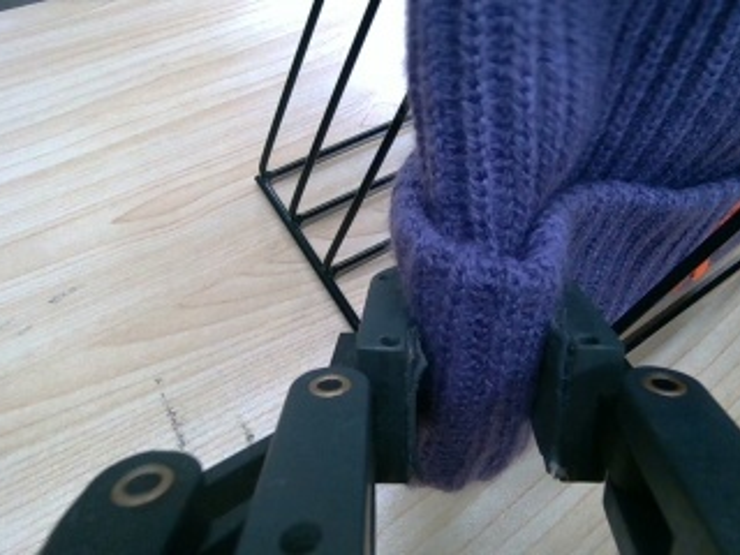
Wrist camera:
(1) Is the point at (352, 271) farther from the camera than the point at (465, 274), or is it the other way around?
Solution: The point at (352, 271)
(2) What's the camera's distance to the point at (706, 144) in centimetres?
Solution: 8.2 centimetres
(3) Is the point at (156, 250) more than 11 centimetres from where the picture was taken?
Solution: Yes
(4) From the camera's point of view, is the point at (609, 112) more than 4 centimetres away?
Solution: Yes
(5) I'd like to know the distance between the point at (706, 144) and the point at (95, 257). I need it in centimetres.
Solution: 22.5 centimetres
